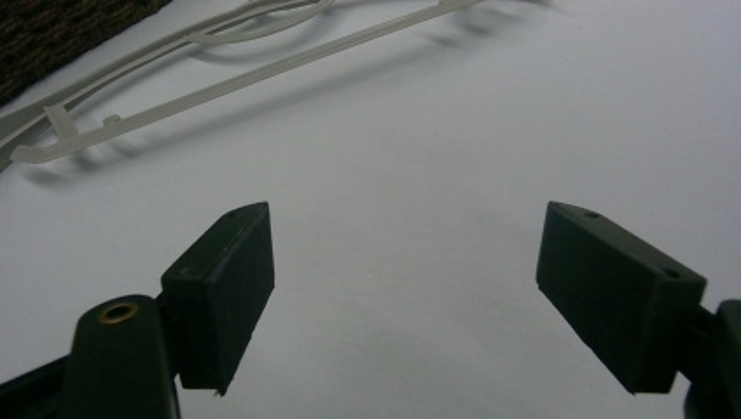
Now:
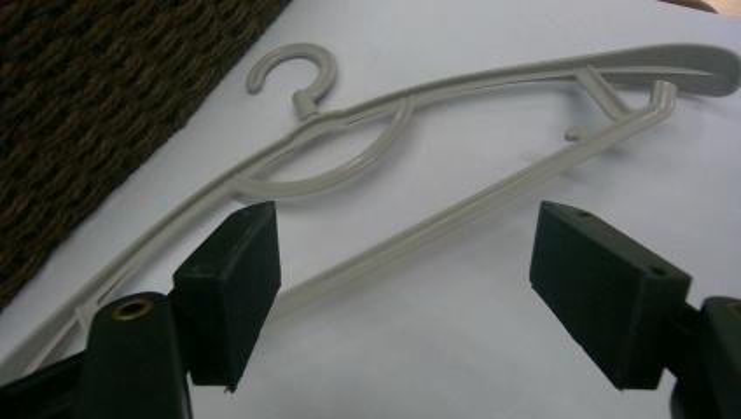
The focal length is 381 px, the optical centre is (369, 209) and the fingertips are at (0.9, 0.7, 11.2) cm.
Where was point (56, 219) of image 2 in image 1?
[36, 53]
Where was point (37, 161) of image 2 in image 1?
out of view
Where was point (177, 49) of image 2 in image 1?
out of view
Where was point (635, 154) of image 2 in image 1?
[495, 32]
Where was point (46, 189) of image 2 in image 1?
[31, 22]
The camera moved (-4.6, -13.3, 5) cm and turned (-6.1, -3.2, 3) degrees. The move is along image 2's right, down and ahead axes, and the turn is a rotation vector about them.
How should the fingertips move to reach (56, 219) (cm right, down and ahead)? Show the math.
In image 1: (36, 53)
Lens distortion: small
With the camera's turn undone = (36, 53) rotated by (6.1, 3.2, -3) degrees = (49, 30)
Disparity in y = 30 − 219 = -189 px
Pixels from centre = 30 − 209 = -179 px
Depth = (focal length × move down − pixels from centre × move ahead) / disparity = (381 × (-13.3) − (-179) × 5) / (-189) = (-5067.3 − (-895)) / (-189) = -4172.3 / (-189) = 22.1 cm
Right of the camera ≈ -18.4 cm
Down from the camera ≈ 0.6 cm
Offset = (right, down, depth) − fingertips = (-18.4, 0.6, 22.1) − (0.9, 0.7, 11.2) = (-19.3, -0.1, 10.9) cm
Would closing now pinch that exact spot? no
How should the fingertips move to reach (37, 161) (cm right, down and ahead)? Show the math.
In image 1: out of view, so can't triangulate
Depth by eye ≈ 19.8 cm
Right of the camera ≈ -17.5 cm
Down from the camera ≈ -2.5 cm
Offset = (right, down, depth) − fingertips = (-17.5, -2.5, 19.8) − (0.9, 0.7, 11.2) = (-18.4, -3.2, 8.6) cm
Would closing now pinch that exact spot? no
